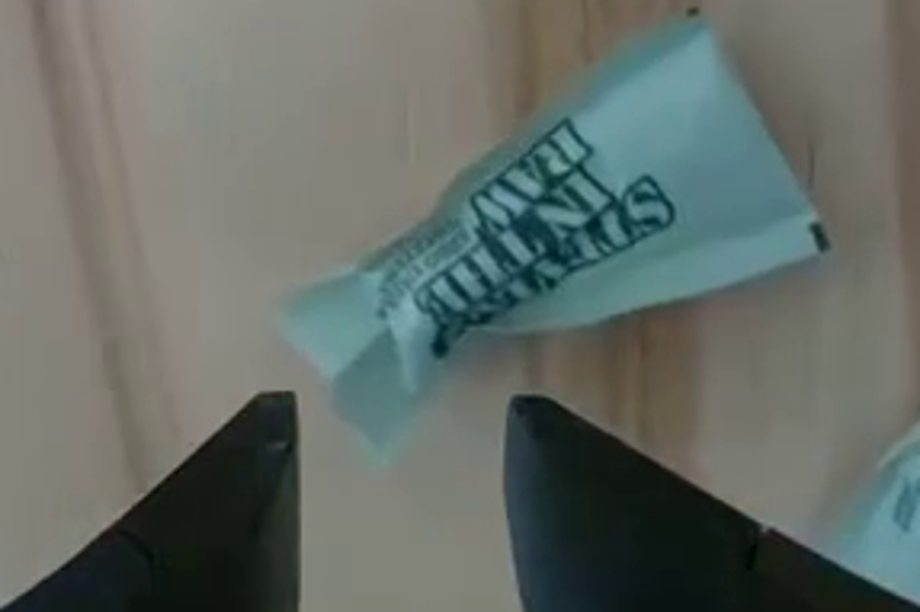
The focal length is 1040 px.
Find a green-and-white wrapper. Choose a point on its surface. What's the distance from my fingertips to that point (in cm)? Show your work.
Where the fingertips would meet: at (408, 443), depth ~ 11.0 cm
Green-and-white wrapper: at (639, 203), depth ~ 11.7 cm
Forward = object depth - fingertip depth = 11.7 - 11.0 = 0.7 cm
Right of the fingertips ~ 2.7 cm
Down from the fingertips ~ -2.6 cm
Straight-line distance = sqrt(forward**2 + right**2 + down**2) = sqrt(0.7**2 + 2.7**2 + (-2.6)**2) = 3.8 cm
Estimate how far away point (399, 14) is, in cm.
12.4
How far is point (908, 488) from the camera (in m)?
0.121
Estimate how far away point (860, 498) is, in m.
0.124
